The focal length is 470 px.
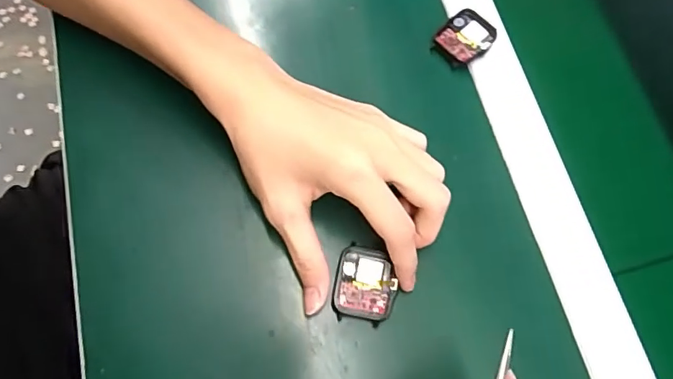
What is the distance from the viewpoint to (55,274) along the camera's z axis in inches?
18.42

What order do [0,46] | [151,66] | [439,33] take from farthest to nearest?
[0,46], [439,33], [151,66]

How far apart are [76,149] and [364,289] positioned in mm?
209

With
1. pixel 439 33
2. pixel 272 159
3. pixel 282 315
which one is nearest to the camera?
pixel 272 159

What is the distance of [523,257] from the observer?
320 millimetres

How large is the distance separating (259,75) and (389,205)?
113 millimetres

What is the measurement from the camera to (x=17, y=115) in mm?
1100

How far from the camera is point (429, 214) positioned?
0.921 feet

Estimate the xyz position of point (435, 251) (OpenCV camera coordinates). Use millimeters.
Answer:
(71, 45, 337)

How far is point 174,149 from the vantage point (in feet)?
1.03

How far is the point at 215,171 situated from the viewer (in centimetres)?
31.3

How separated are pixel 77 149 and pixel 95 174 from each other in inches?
0.83

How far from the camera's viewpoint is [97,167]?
30.7cm

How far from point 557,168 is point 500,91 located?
0.229 feet

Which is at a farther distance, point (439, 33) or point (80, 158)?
point (439, 33)

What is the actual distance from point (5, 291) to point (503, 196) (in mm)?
460

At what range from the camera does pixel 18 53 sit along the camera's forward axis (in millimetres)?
1147

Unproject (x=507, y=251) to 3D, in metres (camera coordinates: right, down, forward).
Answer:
(0.118, 0.043, 0.324)

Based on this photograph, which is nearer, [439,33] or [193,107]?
[193,107]

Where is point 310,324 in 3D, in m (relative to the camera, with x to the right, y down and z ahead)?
(-0.017, 0.084, 0.294)

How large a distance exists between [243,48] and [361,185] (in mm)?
120

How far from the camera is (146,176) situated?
309 mm

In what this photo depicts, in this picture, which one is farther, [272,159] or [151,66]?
[151,66]
